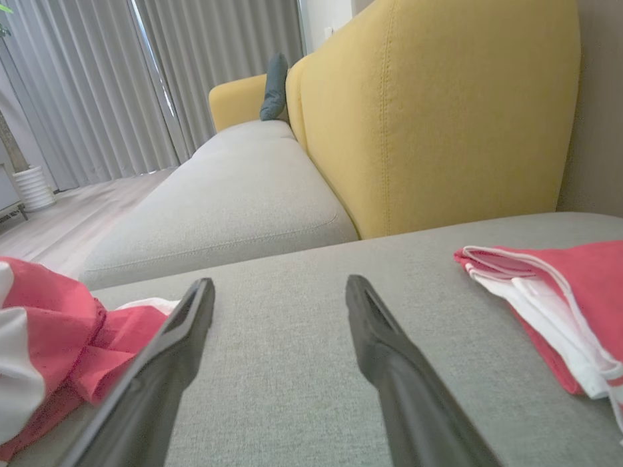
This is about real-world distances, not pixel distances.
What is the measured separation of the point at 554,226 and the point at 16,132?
4.290m

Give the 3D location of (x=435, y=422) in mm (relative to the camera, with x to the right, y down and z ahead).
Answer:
(24, 36, 62)

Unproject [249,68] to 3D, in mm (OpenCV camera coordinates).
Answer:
(-649, -1702, 3487)

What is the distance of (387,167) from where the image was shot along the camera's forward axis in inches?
20.83

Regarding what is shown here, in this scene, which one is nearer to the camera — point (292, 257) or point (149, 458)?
point (149, 458)

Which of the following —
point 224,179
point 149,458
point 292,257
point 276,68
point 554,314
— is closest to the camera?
point 149,458

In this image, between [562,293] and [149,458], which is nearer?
[149,458]

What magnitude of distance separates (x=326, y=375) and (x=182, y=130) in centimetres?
387.8

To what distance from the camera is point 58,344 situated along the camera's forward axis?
0.689 ft

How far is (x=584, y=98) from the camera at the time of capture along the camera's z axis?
50.6cm

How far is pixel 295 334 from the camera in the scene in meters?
0.259

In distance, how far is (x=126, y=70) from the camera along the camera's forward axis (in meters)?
3.276

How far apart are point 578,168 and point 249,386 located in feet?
1.906

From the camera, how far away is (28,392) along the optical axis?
0.182m

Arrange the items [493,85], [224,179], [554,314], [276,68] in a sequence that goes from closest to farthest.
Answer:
[554,314]
[493,85]
[224,179]
[276,68]

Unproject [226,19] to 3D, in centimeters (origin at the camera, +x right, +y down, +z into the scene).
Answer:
(-83.1, -208.9, 327.8)

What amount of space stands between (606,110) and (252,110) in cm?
251.3

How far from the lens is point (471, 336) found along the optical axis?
9.52 inches

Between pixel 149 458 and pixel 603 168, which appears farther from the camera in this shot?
pixel 603 168

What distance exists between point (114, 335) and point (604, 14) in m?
0.681

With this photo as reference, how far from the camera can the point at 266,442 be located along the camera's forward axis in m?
0.180

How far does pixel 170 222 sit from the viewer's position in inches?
25.80

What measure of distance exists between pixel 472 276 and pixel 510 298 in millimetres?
39
